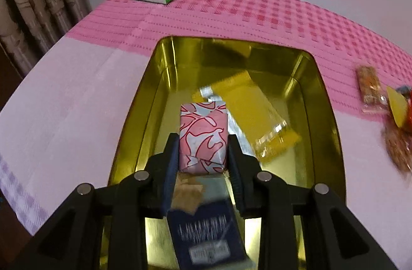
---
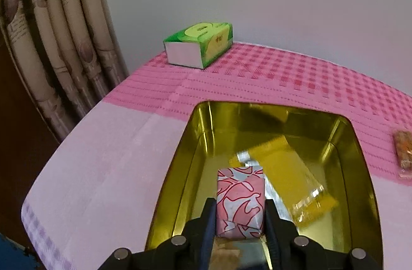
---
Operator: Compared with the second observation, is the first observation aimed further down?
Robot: yes
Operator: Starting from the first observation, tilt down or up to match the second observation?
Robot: up
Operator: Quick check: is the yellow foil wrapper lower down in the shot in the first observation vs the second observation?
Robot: no
